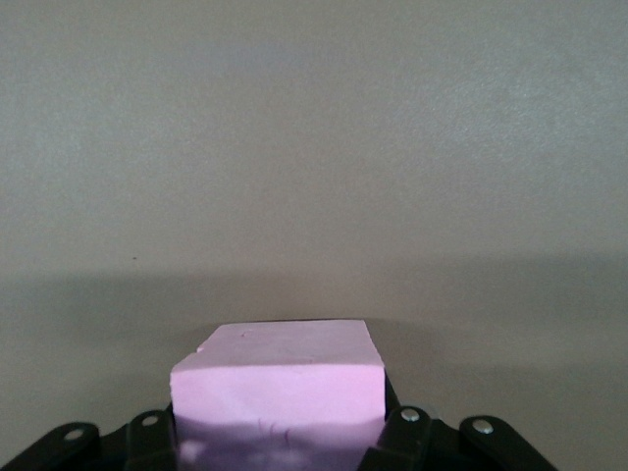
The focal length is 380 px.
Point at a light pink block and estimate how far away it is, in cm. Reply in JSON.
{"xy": [273, 396], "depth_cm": 10.7}
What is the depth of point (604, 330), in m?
0.171
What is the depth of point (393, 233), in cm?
17.4
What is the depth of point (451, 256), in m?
0.174
